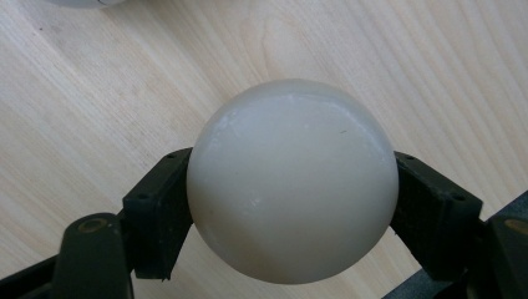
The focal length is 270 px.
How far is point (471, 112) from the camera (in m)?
0.185
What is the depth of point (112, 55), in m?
0.154
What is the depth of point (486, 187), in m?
0.200
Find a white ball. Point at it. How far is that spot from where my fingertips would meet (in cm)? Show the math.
Where the fingertips would meet: pixel (284, 170), depth ≈ 11.2 cm
White ball: pixel (292, 173), depth ≈ 7.5 cm
Ahead = object depth - fingertip depth = 7.5 - 11.2 = -3.7 cm
Right of the fingertips ≈ -0.1 cm
Down from the fingertips ≈ -0.2 cm
Distance = sqrt(ahead^2 + right^2 + down^2) = sqrt((-3.7)^2 + (-0.1)^2 + (-0.2)^2) = 3.7 cm
